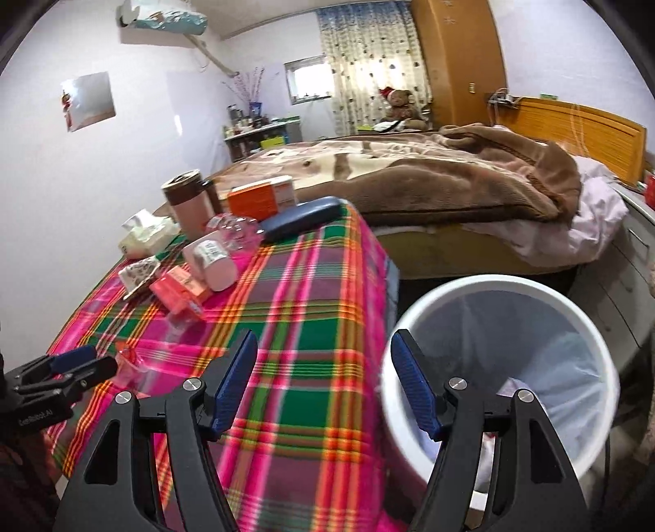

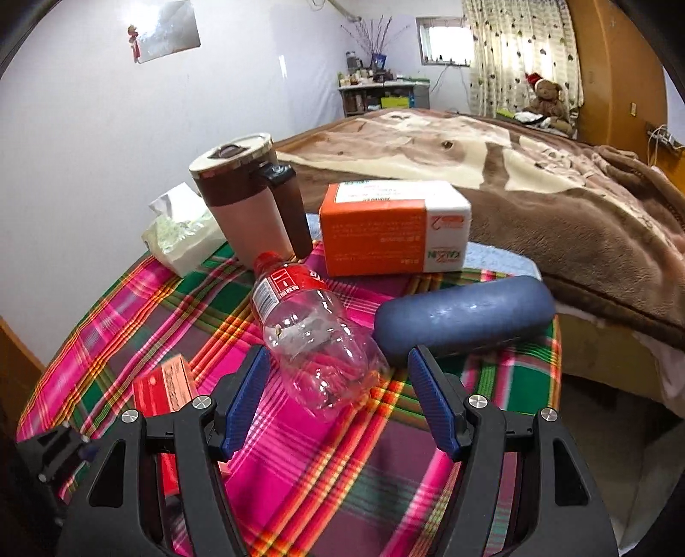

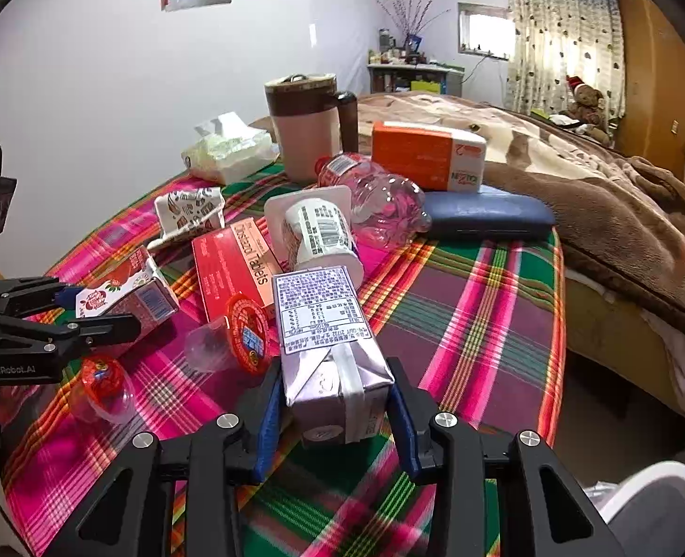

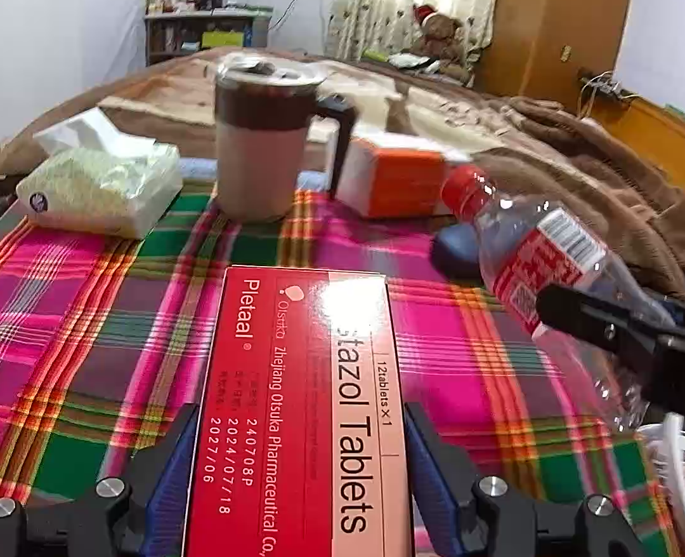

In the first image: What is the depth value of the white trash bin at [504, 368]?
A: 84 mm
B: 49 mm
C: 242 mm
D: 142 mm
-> C
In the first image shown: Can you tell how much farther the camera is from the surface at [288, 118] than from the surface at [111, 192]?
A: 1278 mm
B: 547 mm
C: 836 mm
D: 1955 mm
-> A
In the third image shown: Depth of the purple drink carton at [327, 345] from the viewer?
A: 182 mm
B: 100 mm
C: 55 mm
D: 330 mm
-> B
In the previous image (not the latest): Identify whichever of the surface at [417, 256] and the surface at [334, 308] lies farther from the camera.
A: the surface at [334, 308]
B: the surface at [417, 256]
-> B
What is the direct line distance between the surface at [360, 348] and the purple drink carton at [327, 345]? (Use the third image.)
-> 11 mm.
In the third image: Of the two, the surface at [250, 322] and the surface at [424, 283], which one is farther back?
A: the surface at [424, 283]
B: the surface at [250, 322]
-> A
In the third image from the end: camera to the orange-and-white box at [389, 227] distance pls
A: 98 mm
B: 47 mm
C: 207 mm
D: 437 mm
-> C
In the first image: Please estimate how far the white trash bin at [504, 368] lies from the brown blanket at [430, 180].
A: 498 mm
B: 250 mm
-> A
